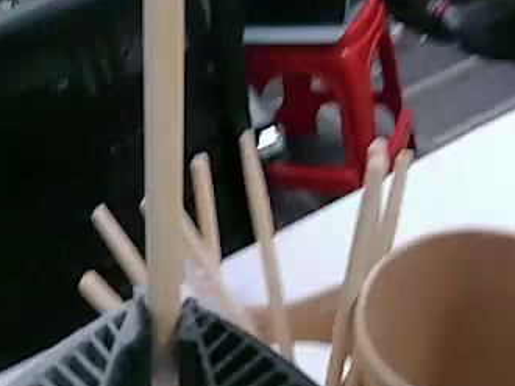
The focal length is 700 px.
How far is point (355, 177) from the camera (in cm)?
141.4
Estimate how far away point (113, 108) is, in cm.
63.5
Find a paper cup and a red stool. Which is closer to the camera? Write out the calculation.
Paper cup: at (487, 333), depth ≈ 25.2 cm
Red stool: at (339, 60), depth ≈ 132.6 cm
Depths: 25.2 < 132.6
Closer to the camera: paper cup
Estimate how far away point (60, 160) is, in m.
0.655
